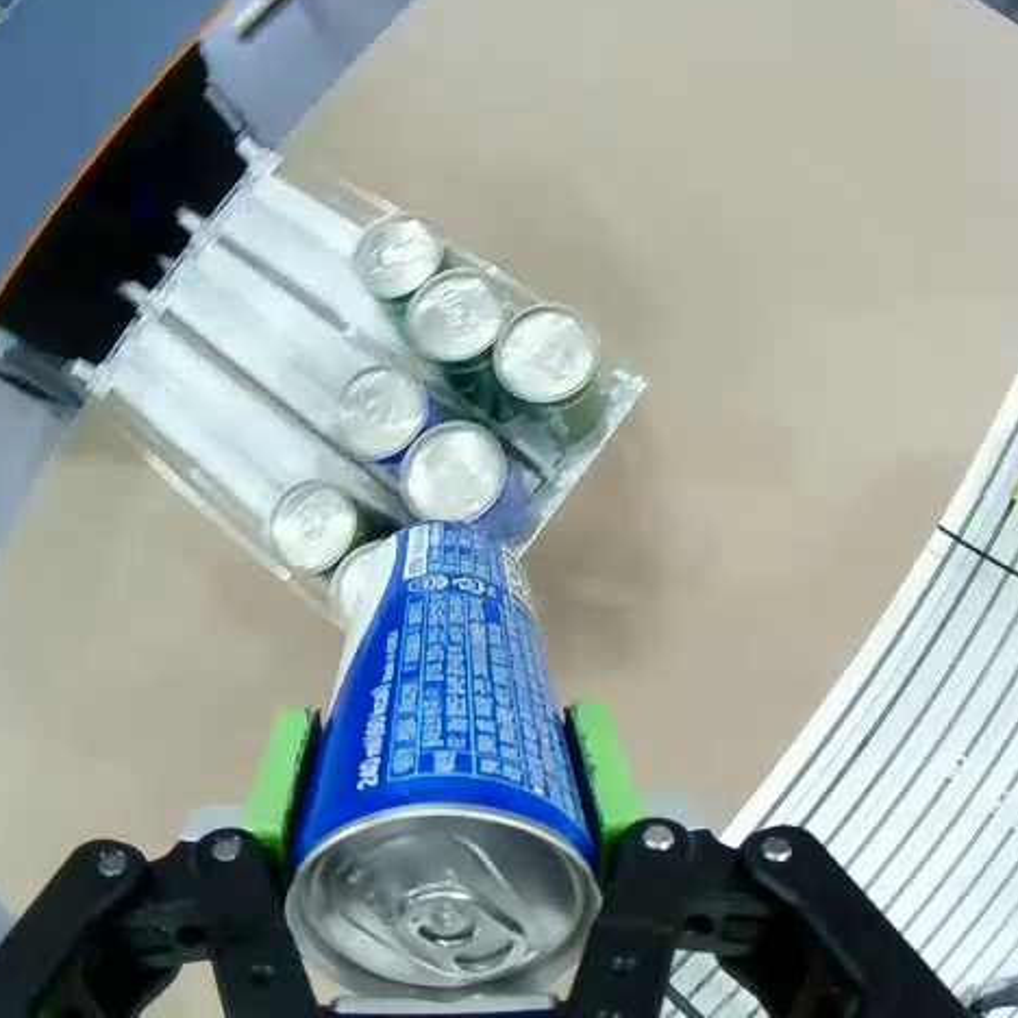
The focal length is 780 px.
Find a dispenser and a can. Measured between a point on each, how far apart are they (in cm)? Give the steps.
Dispenser: pixel (216, 301), depth ≈ 59.9 cm
Can: pixel (440, 725), depth ≈ 11.6 cm
Gap in the image plane ≈ 26.9 cm
Depth gap = 59.9 - 11.6 = 48.3 cm
Distance = √(gap in the image plane² + depth gap²) = √(26.9² + 48.3²) = 55.3 cm
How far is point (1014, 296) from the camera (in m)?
0.459
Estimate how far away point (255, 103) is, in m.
1.748
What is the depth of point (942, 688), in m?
0.550
